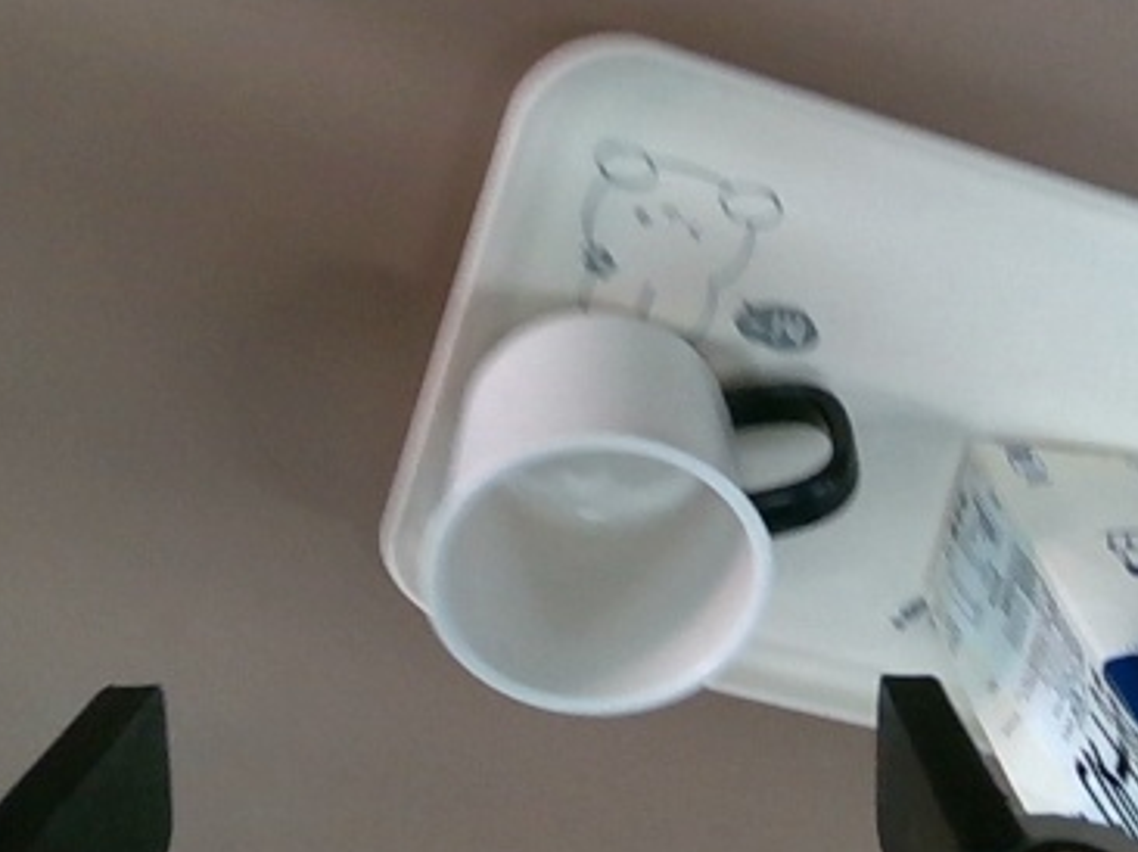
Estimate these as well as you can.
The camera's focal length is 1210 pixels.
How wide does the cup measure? Approx. 94 mm.
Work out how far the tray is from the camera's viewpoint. Approx. 388 mm.
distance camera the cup Approx. 408 mm.
